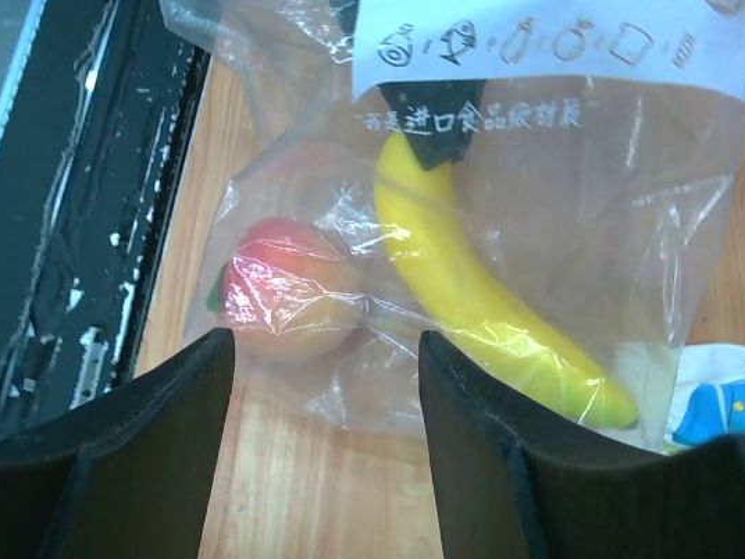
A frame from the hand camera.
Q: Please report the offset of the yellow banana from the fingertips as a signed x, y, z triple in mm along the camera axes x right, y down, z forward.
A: (66, 1, 78)
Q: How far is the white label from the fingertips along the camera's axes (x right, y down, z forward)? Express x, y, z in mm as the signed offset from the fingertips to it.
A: (94, -99, 14)
